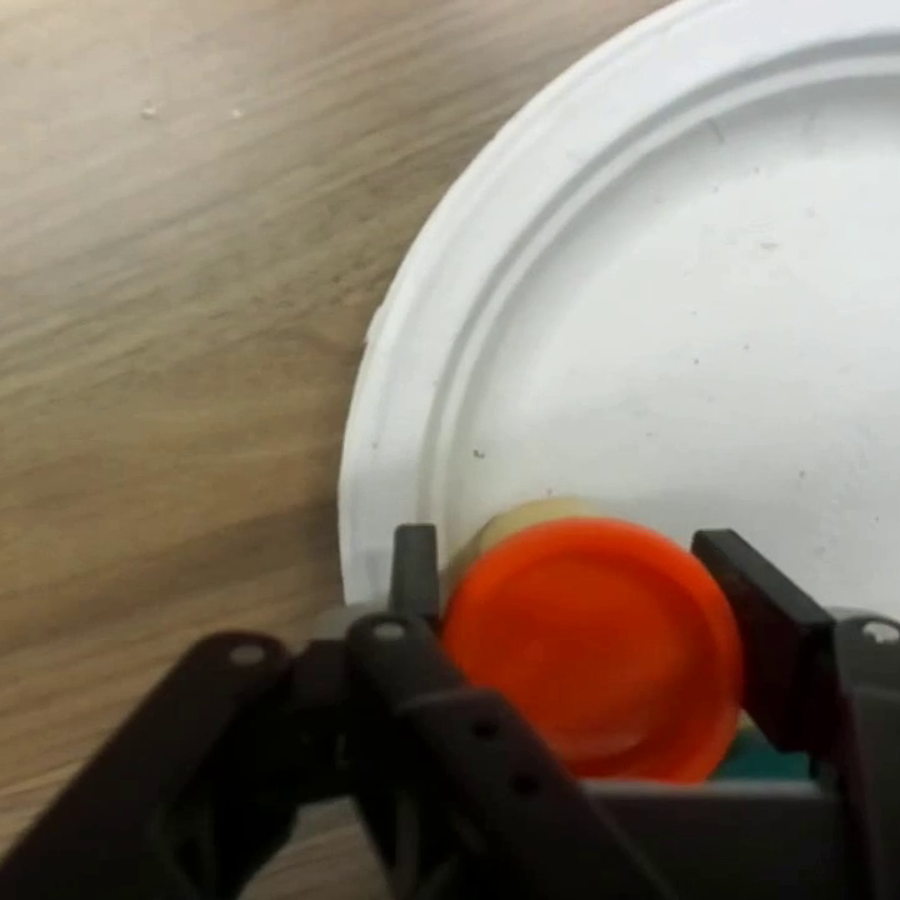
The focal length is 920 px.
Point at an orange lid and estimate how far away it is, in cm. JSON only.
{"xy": [590, 626], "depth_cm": 15.7}
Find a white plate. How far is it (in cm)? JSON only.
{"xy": [790, 308], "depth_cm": 19.7}
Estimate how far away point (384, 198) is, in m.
0.191
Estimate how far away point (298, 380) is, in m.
0.196
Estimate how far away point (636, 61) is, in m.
0.169
